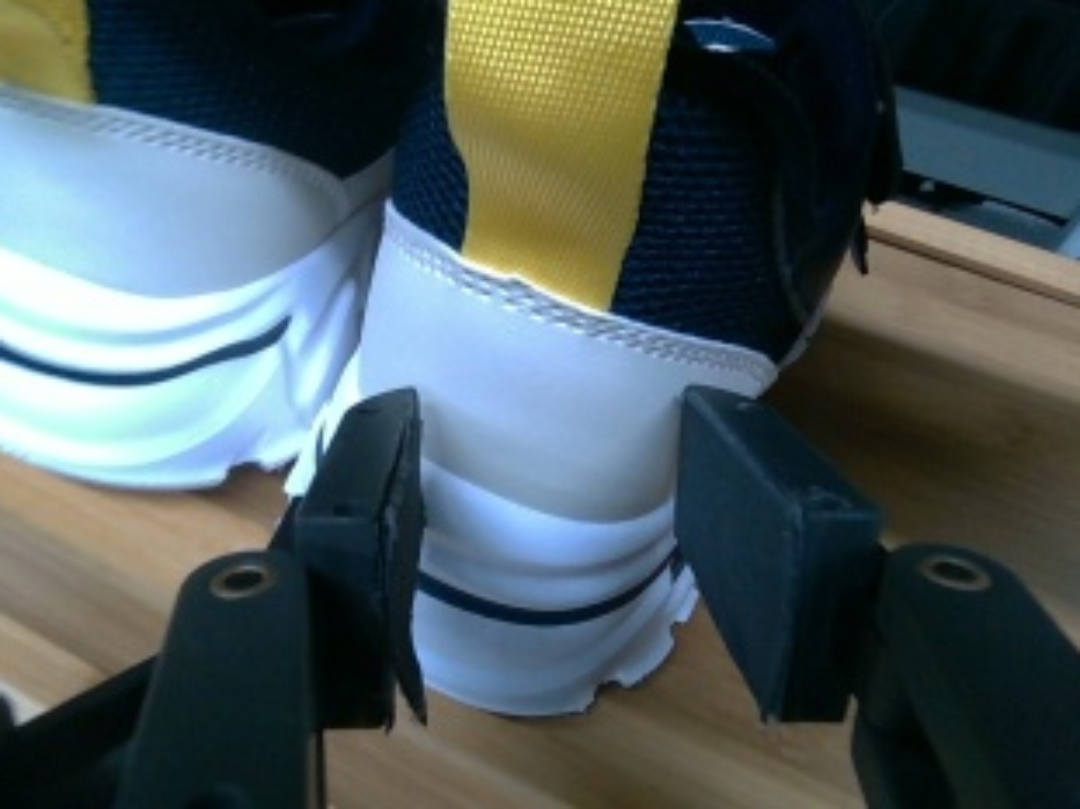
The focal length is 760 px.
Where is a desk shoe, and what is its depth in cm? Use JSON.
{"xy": [703, 137], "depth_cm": 9.7}
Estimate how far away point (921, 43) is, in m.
1.516
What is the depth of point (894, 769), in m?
0.068
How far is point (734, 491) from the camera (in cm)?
8.3
